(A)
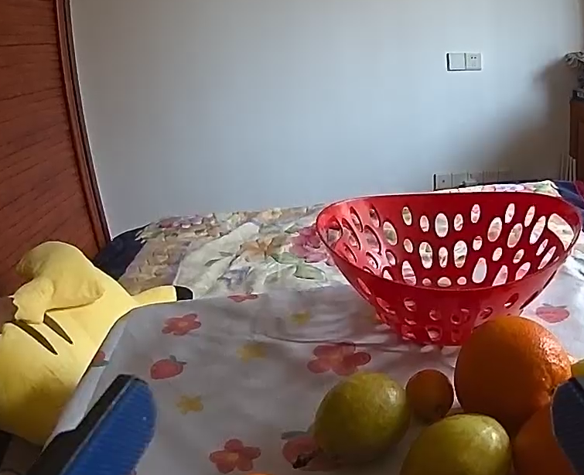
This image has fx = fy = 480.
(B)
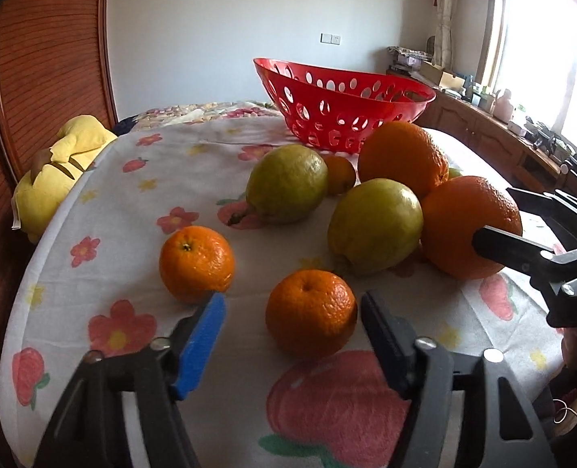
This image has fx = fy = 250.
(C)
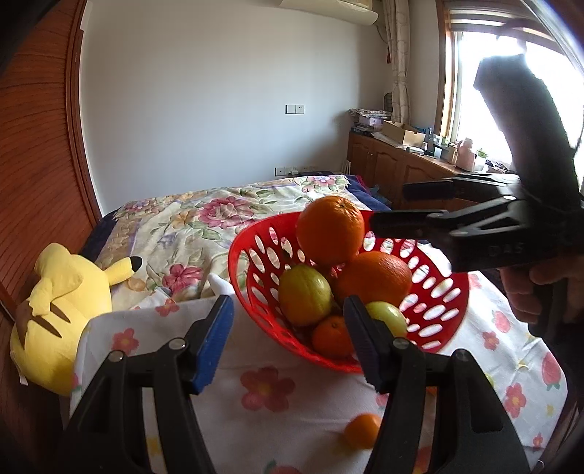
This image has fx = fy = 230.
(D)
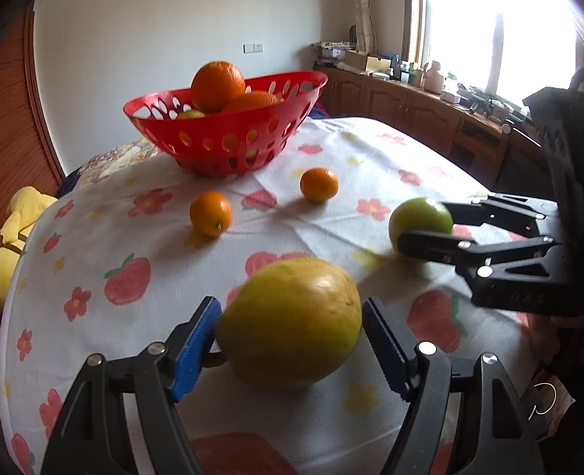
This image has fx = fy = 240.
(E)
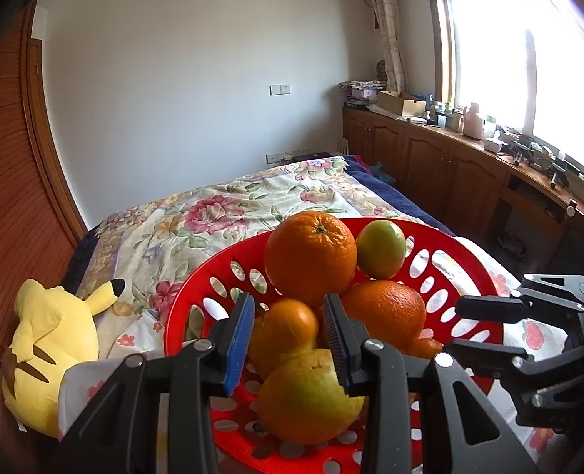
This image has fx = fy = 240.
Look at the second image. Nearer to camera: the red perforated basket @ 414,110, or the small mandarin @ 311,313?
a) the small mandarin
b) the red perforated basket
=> a)
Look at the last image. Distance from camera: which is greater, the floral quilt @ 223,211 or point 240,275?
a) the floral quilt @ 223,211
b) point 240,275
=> a)
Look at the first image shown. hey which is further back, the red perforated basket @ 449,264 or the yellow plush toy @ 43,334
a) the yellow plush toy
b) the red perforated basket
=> a)
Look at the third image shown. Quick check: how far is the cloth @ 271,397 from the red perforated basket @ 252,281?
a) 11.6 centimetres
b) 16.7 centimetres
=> a)
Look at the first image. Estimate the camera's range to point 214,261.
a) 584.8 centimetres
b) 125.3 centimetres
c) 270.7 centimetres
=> b)
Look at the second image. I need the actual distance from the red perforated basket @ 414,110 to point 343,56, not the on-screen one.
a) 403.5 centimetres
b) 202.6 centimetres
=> b)
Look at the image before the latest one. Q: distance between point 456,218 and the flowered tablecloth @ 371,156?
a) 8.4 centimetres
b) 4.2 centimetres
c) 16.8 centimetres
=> c)
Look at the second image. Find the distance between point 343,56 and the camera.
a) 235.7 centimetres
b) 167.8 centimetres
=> b)
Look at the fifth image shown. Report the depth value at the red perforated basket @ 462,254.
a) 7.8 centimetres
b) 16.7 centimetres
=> b)
